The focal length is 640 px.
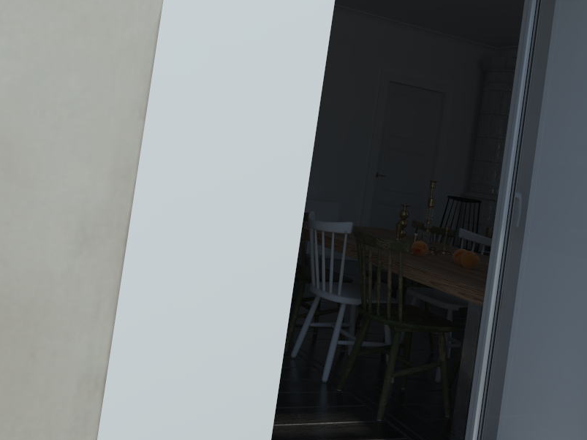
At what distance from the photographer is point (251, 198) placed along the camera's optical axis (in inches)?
45.0

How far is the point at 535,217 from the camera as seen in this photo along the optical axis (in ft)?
50.7

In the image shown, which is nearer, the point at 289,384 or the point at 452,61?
the point at 289,384

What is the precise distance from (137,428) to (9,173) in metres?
0.49

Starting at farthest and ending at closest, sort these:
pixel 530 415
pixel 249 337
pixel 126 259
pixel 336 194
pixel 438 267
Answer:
pixel 530 415 > pixel 336 194 > pixel 438 267 > pixel 249 337 > pixel 126 259

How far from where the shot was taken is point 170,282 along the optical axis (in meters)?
1.10

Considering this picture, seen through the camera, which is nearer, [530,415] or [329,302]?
[329,302]

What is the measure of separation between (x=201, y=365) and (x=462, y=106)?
8214 mm

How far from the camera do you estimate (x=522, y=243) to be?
15367 millimetres

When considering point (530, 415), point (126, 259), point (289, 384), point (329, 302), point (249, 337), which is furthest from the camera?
point (530, 415)

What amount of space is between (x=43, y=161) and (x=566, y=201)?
16.3 metres

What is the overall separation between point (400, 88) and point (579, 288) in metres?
9.49

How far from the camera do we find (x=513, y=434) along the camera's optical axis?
1466 centimetres

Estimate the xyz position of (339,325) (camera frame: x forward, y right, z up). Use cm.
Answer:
(349, 24, -55)

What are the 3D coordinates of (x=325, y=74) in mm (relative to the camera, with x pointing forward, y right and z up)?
(7811, 398, 1787)

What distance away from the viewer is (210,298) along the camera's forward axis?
114cm

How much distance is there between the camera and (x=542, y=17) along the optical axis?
15.4 metres

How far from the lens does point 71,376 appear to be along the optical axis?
0.96 m

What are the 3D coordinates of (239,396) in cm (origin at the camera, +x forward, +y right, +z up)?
(119, -10, -31)

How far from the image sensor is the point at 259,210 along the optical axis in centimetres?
115

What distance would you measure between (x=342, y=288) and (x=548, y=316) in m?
13.0

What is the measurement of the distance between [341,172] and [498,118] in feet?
7.32

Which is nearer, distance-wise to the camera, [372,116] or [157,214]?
[157,214]
